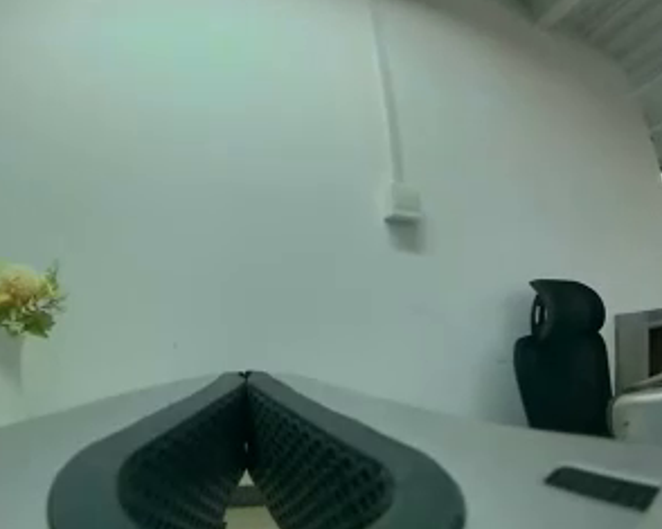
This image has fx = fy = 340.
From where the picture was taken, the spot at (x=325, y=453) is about 77 millimeters away.
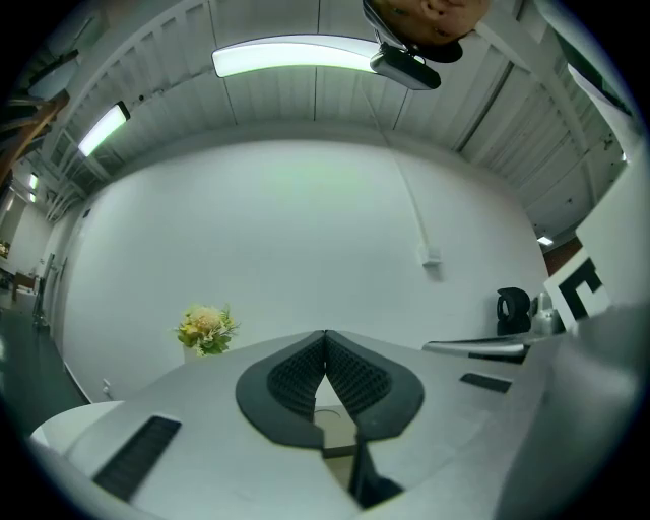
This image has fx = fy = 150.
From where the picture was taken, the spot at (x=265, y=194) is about 707 millimeters away.
